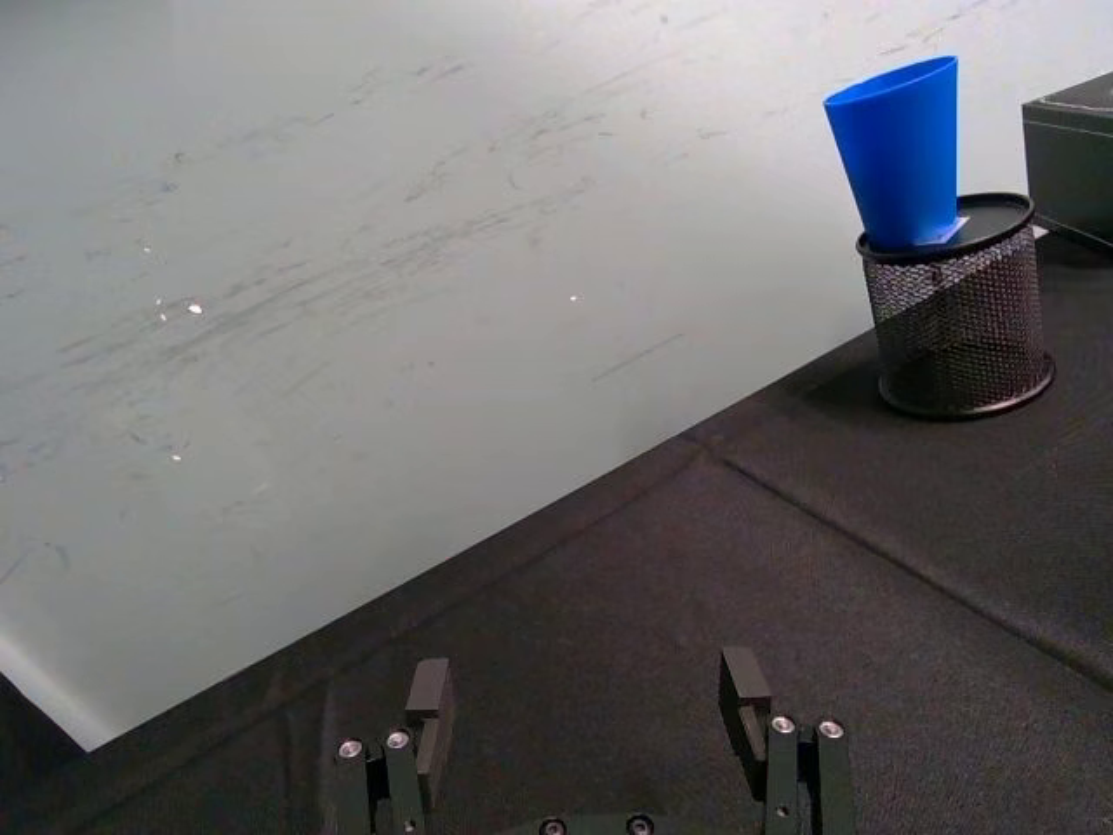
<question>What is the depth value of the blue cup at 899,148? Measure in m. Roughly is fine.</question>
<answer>~0.34 meters.</answer>
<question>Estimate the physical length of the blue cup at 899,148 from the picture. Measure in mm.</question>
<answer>~95 millimeters.</answer>
